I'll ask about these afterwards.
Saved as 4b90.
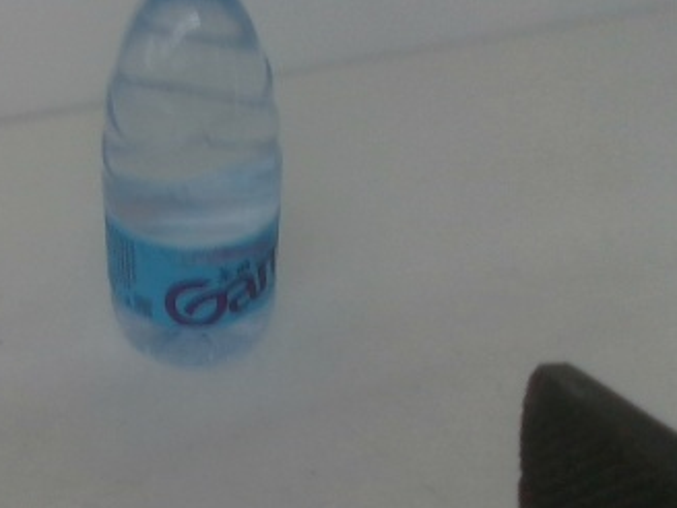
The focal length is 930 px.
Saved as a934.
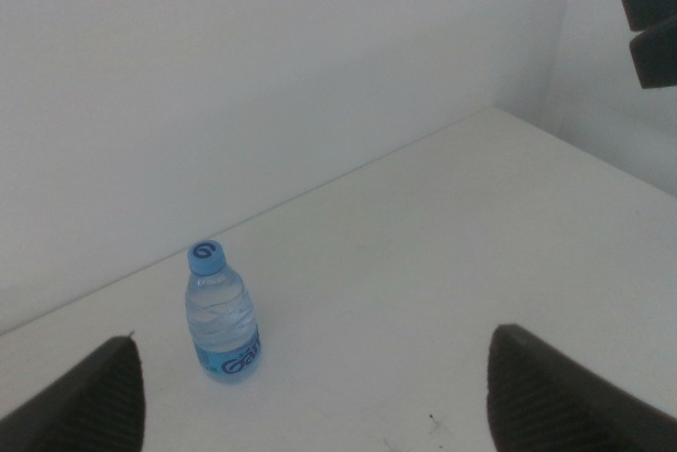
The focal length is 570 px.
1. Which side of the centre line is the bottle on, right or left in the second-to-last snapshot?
left
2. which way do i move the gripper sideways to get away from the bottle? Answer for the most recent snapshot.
right
